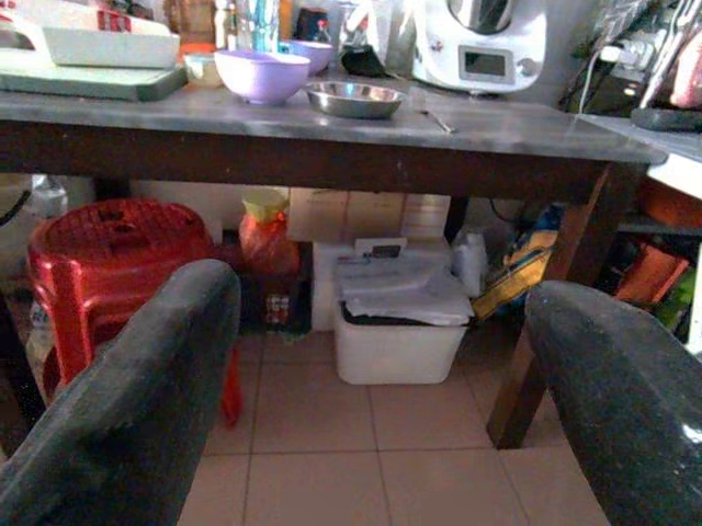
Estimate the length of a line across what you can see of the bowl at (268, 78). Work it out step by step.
Physical span: about 12.2 cm
Edges: (219, 75), (305, 81)
Span in pixels = sqrt((305 - 219)^2 + (81 - 75)^2) = 86 px
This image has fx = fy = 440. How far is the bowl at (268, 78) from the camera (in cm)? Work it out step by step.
Distance from the camera = focal length * physical span / span in pixels = 440 * 12.2 / 86 = 62.4 cm
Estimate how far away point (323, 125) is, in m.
0.578
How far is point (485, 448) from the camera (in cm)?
102.3
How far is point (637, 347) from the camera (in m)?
0.069
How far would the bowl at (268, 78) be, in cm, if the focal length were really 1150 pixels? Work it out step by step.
Distance from the camera = focal length * physical span / span in pixels = 1150 * 12.2 / 86 = 163.1 cm
